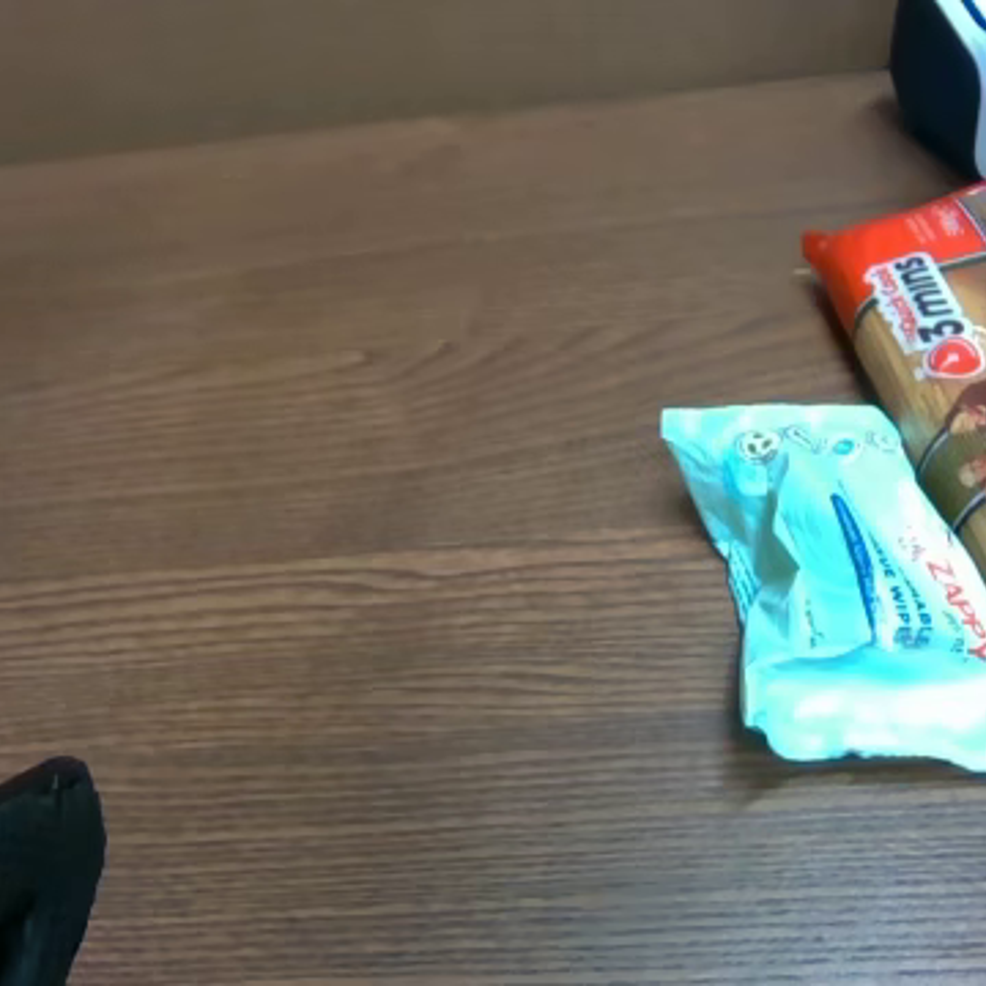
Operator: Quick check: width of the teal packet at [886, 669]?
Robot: It's about 6.7 centimetres across.
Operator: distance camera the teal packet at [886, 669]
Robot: I'd estimate 23.3 centimetres.
